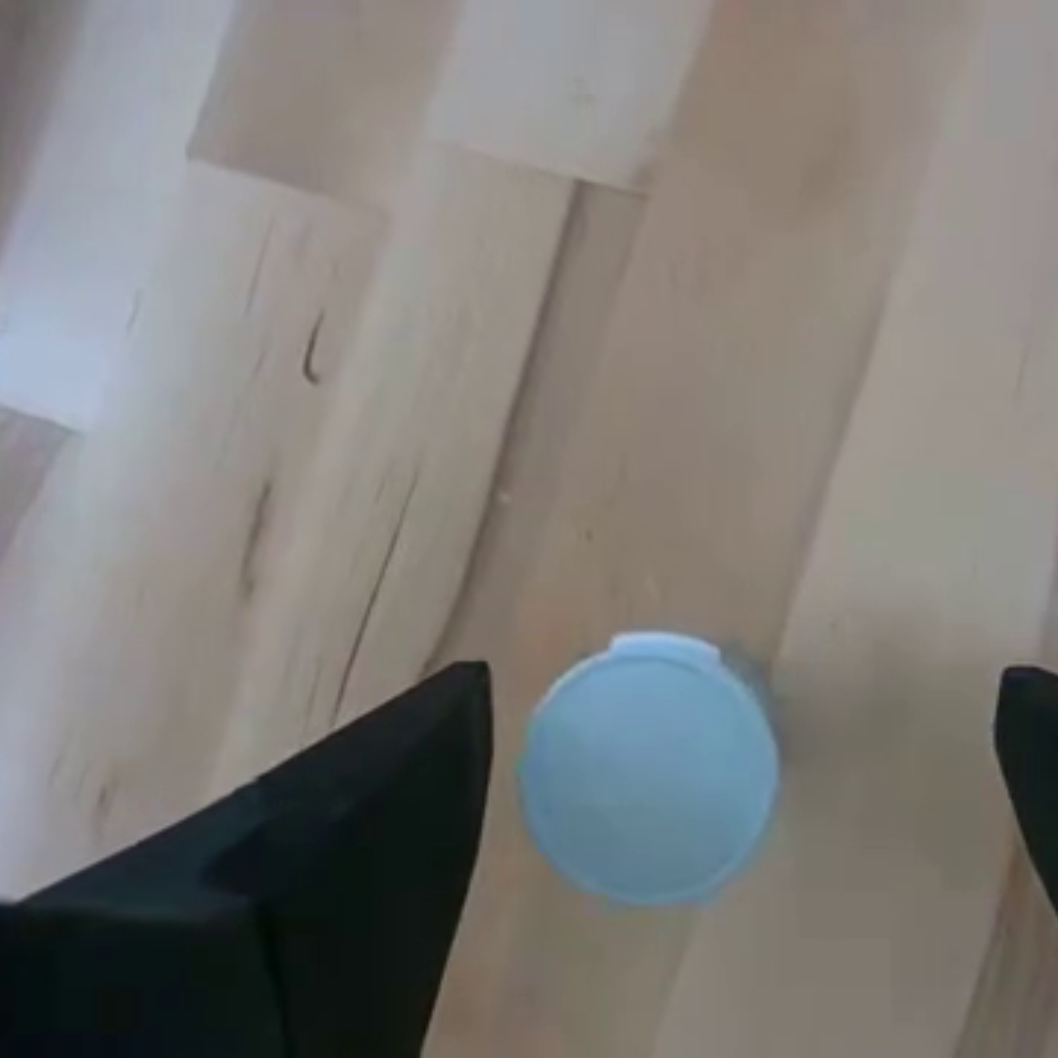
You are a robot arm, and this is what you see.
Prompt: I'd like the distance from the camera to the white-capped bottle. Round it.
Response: 9 centimeters

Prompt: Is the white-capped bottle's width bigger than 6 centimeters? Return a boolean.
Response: False

